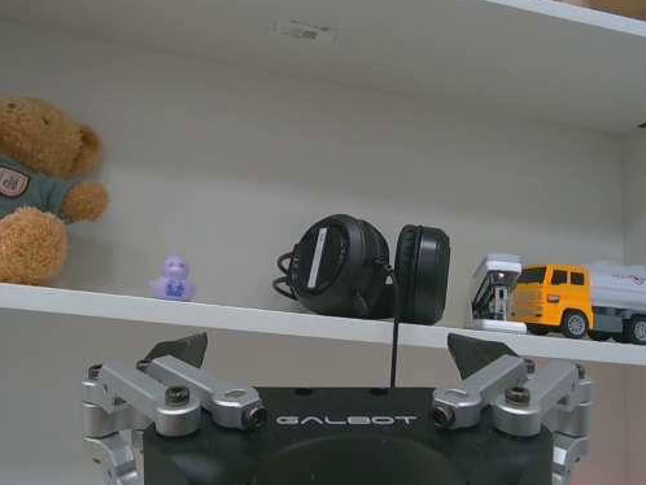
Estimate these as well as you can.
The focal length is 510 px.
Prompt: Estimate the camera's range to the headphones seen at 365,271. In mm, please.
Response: 453

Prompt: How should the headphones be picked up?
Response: Grip gently and avoid snagging the cable.

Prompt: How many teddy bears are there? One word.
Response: One

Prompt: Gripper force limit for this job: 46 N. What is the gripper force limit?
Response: The gripper force limit is 46 N.

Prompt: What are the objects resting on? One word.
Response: Shelf

